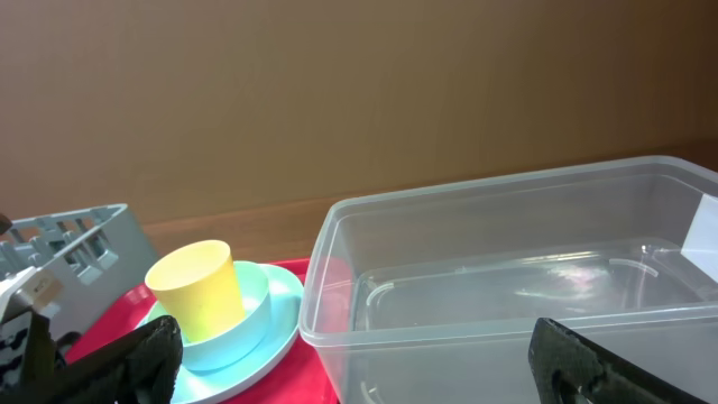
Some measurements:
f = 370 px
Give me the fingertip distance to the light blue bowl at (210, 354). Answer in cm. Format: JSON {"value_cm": 27.0}
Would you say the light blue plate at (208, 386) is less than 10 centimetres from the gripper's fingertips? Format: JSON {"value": false}
